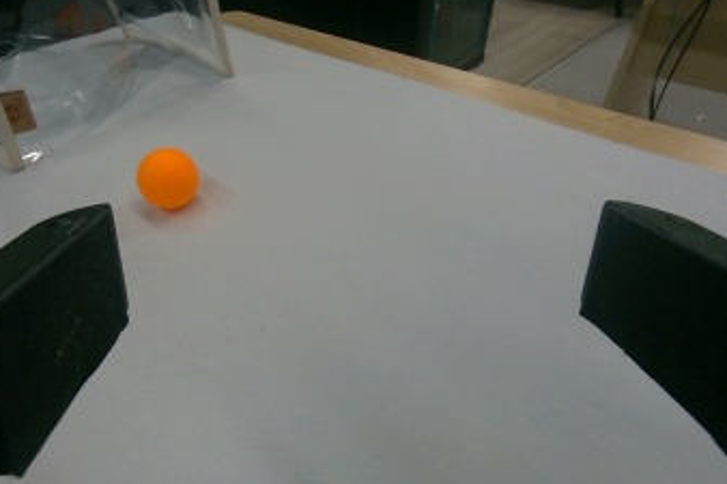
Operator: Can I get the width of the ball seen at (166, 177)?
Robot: Best guess: 3.9 cm.
